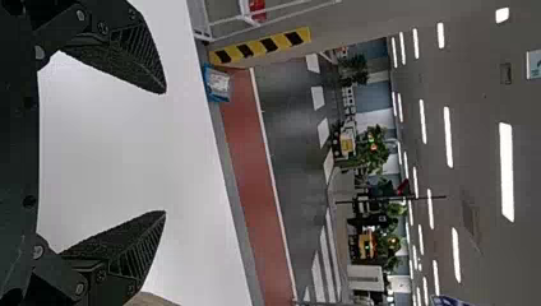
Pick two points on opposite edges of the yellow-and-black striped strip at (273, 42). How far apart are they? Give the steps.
Actual size ≈ 78.3 cm
Endpoints: (210, 59), (309, 34)
Apparent size = √((309 − 210)² + (59 − 34)²) = 102 px
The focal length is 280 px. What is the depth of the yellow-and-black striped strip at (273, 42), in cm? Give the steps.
Distance from the camera = focal length × actual size / apparent size = 280 × 78.3 / 102 = 214.9 cm
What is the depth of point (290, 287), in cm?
339.5
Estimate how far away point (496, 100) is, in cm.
345.8
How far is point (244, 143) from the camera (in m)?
2.650
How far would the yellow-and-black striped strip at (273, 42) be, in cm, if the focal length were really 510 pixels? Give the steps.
Distance from the camera = focal length × actual size / apparent size = 510 × 78.3 / 102 = 391.5 cm
